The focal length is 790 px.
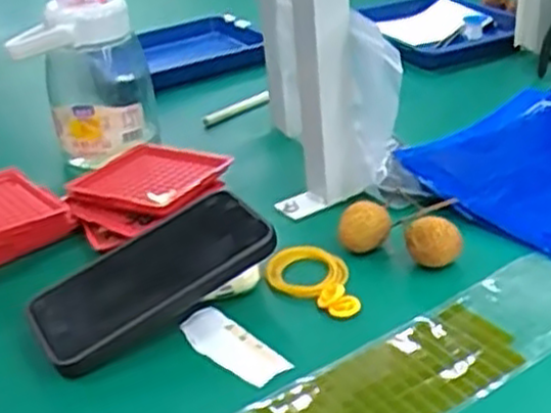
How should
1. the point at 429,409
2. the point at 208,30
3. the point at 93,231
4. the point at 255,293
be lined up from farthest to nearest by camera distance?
the point at 208,30 → the point at 93,231 → the point at 255,293 → the point at 429,409

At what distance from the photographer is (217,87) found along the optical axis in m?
0.902

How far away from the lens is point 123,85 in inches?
31.58

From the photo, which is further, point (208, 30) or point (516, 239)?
point (208, 30)

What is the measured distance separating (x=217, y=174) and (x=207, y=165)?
0.037m

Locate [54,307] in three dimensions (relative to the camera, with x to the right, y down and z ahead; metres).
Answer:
(-0.141, 0.064, 0.501)

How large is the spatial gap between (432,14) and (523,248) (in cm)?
59.4

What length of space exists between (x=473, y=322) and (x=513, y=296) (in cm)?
3.7

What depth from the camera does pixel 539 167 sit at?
64.6 cm

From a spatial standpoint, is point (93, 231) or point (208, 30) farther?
point (208, 30)

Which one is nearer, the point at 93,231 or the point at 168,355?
the point at 168,355

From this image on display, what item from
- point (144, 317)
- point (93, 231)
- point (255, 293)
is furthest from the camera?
point (93, 231)

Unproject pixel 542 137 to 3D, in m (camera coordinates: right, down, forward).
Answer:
(0.235, -0.061, 0.697)

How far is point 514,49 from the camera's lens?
87.1cm

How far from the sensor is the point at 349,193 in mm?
624

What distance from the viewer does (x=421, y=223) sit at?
53.1 centimetres

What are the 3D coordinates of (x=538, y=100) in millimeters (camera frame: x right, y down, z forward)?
(257, -103, 772)

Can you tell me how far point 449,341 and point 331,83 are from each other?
21.5 cm

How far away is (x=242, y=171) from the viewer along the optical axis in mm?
673

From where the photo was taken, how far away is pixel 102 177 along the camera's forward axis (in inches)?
25.60

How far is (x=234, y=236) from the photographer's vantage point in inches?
20.09

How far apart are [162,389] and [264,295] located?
0.102m

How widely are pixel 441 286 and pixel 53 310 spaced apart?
255 millimetres
